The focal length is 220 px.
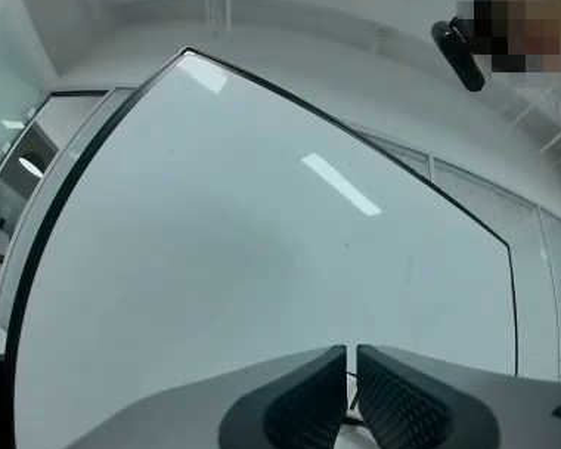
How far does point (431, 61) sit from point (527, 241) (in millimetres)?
1768

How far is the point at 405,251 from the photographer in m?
0.394

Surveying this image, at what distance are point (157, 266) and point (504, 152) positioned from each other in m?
2.327

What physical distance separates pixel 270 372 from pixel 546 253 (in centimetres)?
206.5

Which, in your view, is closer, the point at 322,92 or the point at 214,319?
the point at 214,319

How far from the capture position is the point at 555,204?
1058mm

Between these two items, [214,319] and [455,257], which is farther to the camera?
[455,257]

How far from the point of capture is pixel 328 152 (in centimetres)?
41.8

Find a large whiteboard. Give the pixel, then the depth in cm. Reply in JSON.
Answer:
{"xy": [248, 250], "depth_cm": 31.3}

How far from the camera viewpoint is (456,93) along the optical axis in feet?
4.870

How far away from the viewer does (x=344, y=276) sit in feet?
1.111

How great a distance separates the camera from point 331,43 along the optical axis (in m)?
1.630

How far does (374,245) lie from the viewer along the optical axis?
37.6 cm

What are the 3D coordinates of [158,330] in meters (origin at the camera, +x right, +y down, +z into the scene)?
(-0.150, 0.119, 0.249)

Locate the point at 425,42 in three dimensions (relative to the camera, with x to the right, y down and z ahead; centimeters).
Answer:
(109.6, -162.5, 135.1)

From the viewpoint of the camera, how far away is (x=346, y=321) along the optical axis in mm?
312

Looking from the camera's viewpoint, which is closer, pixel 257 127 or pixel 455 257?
pixel 257 127

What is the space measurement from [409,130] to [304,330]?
1.480m
